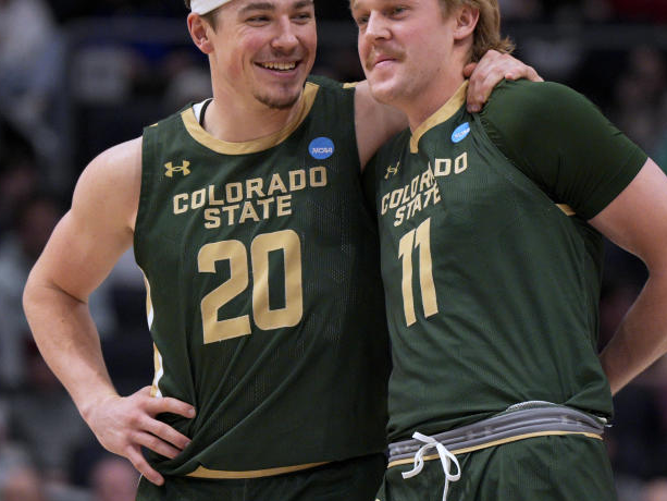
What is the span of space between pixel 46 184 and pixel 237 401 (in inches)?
495

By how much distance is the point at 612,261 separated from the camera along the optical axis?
21003 mm

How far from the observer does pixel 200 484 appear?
357 inches

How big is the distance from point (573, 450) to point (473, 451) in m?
0.26

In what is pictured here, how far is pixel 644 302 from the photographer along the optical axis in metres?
8.55

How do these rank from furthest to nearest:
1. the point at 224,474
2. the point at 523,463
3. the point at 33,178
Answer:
the point at 33,178 > the point at 224,474 > the point at 523,463

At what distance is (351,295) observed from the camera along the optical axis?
893cm

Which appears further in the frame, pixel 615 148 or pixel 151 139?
pixel 151 139

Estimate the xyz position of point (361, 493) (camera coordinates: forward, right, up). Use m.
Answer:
(8.97, 0.08, -0.69)

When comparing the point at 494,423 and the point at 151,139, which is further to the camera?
the point at 151,139

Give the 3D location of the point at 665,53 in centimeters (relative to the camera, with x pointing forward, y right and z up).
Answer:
(2277, 239, 141)

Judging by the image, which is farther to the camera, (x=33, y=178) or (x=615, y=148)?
(x=33, y=178)

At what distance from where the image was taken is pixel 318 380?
8880 mm

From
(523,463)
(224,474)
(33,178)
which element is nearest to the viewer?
(523,463)

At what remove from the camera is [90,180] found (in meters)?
9.36

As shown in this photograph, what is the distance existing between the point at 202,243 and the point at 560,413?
1.71m

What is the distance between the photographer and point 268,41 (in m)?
9.04

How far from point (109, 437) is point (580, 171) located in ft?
6.13

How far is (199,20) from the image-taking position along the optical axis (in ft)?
30.6

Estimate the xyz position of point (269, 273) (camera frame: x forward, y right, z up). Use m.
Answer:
(8.94, -0.18, -0.07)

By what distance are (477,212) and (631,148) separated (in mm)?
420

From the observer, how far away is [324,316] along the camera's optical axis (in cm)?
890

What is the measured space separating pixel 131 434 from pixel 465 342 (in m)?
1.47
